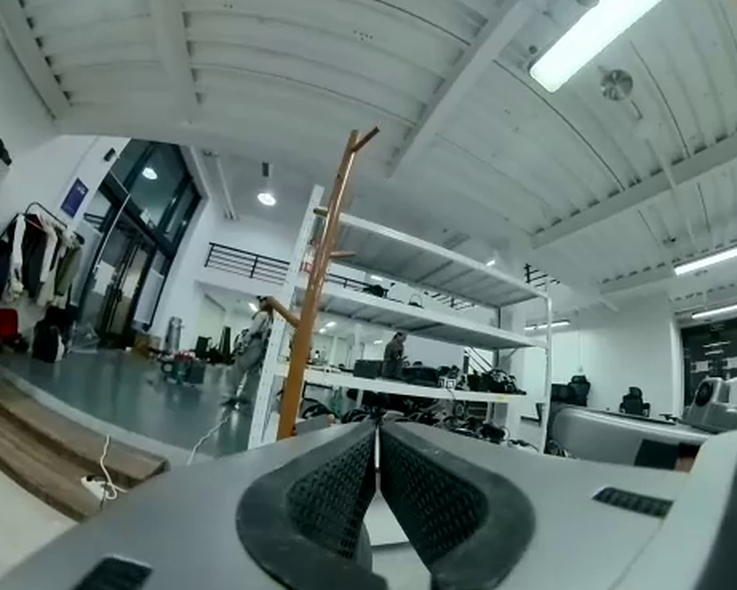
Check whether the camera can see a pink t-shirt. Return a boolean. false
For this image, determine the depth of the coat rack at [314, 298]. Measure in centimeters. 49 cm
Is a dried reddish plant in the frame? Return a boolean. false
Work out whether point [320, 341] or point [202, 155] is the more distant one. point [320, 341]
